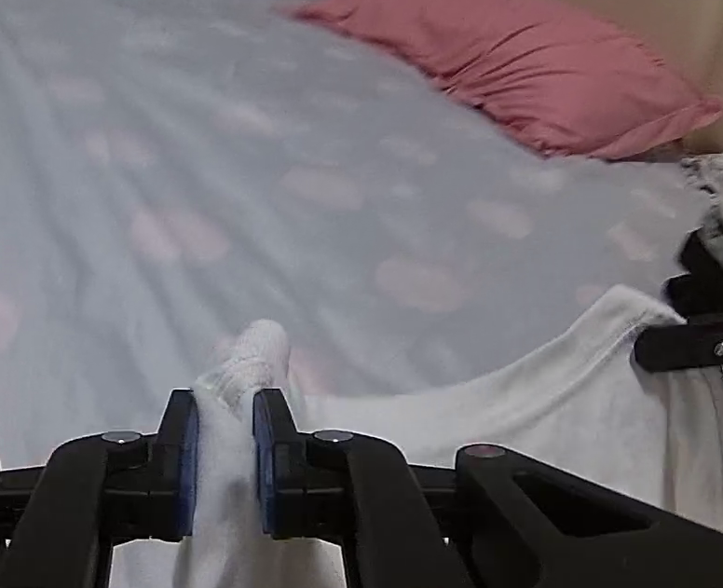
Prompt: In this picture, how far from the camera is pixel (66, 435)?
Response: 296 millimeters

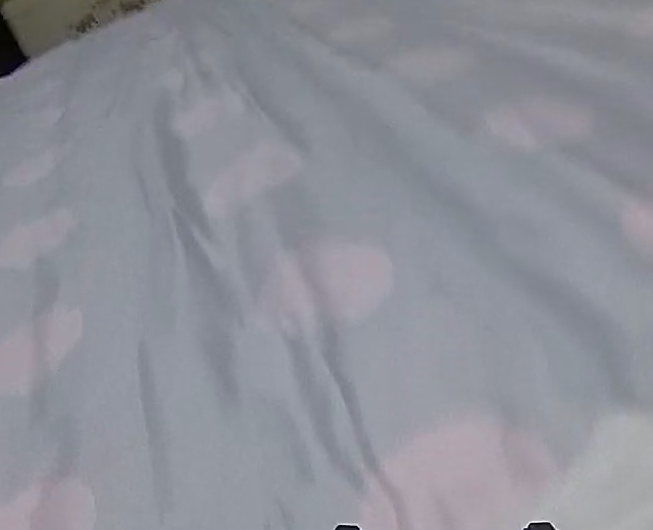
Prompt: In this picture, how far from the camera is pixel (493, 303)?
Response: 315 millimeters

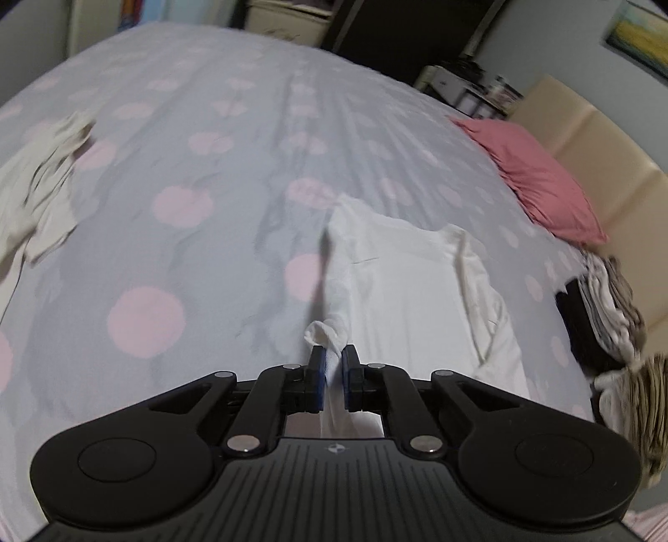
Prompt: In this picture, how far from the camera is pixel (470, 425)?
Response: 62 millimeters

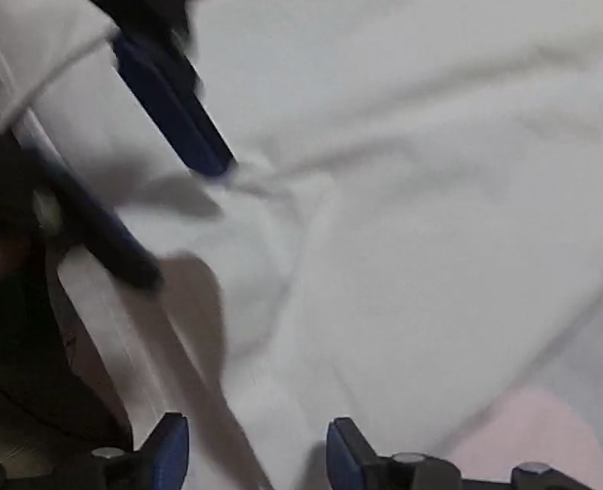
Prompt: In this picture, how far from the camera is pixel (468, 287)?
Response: 205 millimeters

